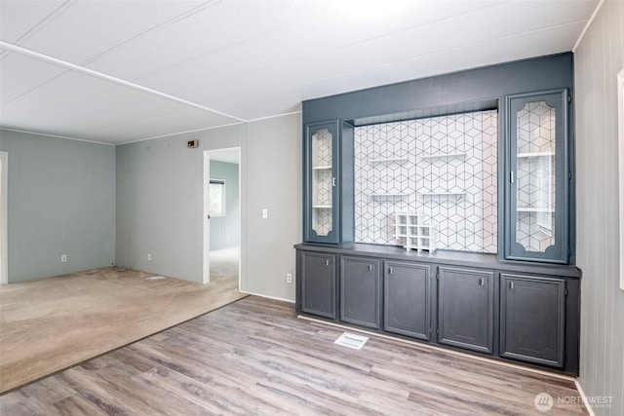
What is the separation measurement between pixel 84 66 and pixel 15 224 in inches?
160

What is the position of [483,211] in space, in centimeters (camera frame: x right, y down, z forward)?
(164, 4, 293)

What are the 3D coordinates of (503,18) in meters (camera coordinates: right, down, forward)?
(1.21, -1.20, 1.93)

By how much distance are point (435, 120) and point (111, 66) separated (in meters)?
3.04

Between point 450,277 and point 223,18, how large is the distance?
8.63 ft

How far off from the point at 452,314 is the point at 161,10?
10.2 feet

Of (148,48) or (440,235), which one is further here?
(440,235)

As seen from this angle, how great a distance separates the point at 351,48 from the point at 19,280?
6305mm

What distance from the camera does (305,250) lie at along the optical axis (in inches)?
136

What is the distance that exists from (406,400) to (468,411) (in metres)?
0.38

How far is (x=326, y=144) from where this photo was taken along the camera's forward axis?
3514 mm

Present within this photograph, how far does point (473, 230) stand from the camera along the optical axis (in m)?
2.98

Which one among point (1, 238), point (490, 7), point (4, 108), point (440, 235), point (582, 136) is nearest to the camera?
point (490, 7)

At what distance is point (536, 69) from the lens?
8.01 feet

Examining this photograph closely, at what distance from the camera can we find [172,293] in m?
4.45

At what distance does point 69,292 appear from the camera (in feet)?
14.8

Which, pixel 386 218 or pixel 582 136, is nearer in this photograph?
pixel 582 136

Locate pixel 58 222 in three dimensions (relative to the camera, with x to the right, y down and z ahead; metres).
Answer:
(-4.56, 0.26, 5.50)

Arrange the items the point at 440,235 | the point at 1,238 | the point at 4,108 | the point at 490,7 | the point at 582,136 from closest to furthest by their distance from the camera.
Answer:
the point at 490,7 → the point at 582,136 → the point at 440,235 → the point at 4,108 → the point at 1,238

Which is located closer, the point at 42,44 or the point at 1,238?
the point at 42,44

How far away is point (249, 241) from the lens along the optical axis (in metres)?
4.42

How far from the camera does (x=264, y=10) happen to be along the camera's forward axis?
185cm

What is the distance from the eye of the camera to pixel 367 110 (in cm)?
316
